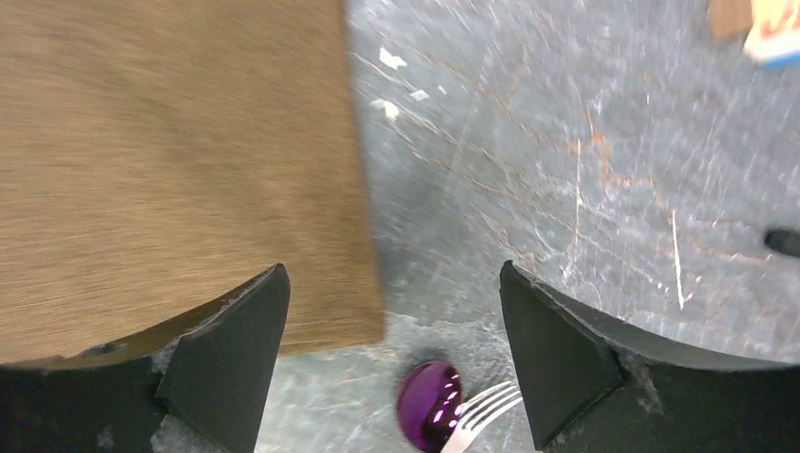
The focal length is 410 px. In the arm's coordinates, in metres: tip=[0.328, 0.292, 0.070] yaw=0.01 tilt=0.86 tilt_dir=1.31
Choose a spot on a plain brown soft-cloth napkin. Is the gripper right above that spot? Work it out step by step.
Plain brown soft-cloth napkin: at (181, 178)
Where the gripper would land: (358, 252)
Error right in the picture ≈ -0.081 m
Error up in the picture ≈ 0.036 m
Picture right, in the arm's axes = (cos(yaw), sin(yaw)) = (cos(0.01), sin(0.01)) = (1.000, 0.010)
Picture up, in the arm's axes = (-sin(yaw), cos(yaw)) = (-0.010, 1.000)
Move = error right × picture right + error up × picture up = -0.081 × (1.000, 0.010) + 0.036 × (-0.010, 1.000) = (-0.081, 0.035) m
Goal = tip + move = (0.328, 0.292) + (-0.081, 0.035) = (0.247, 0.327) m
Distance to move = √((-0.081)² + 0.035²) = 0.088 m
Lined up (within 0.02 m)? 0.088 ≥ 0.02, so no
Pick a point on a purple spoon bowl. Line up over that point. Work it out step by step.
Purple spoon bowl: at (428, 398)
Where the gripper would land: (358, 252)
Error right in the picture ≈ 0.036 m
Error up in the picture ≈ -0.080 m
Picture right, in the arm's axes = (cos(yaw), sin(yaw)) = (cos(0.01), sin(0.01)) = (1.000, 0.010)
Picture up, in the arm's axes = (-sin(yaw), cos(yaw)) = (-0.010, 1.000)
Move = error right × picture right + error up × picture up = 0.036 × (1.000, 0.010) + (-0.080) × (-0.010, 1.000) = (0.037, -0.080) m
Goal = tip + move = (0.328, 0.292) + (0.037, -0.080) = (0.365, 0.212) m
Distance to move = √(0.037² + (-0.080)²) = 0.088 m
Already lined up (within 0.02 m)? 0.088 ≥ 0.02, so no
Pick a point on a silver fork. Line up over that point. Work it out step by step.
Silver fork: at (498, 398)
Where the gripper would land: (358, 252)
Error right in the picture ≈ 0.085 m
Error up in the picture ≈ -0.093 m
Picture right, in the arm's axes = (cos(yaw), sin(yaw)) = (cos(0.01), sin(0.01)) = (1.000, 0.010)
Picture up, in the arm's axes = (-sin(yaw), cos(yaw)) = (-0.010, 1.000)
Move = error right × picture right + error up × picture up = 0.085 × (1.000, 0.010) + (-0.093) × (-0.010, 1.000) = (0.086, -0.092) m
Goal = tip + move = (0.328, 0.292) + (0.086, -0.092) = (0.414, 0.200) m
Distance to move = √(0.086² + (-0.092)²) = 0.126 m
Already lined up (within 0.02 m)? 0.126 ≥ 0.02, so no
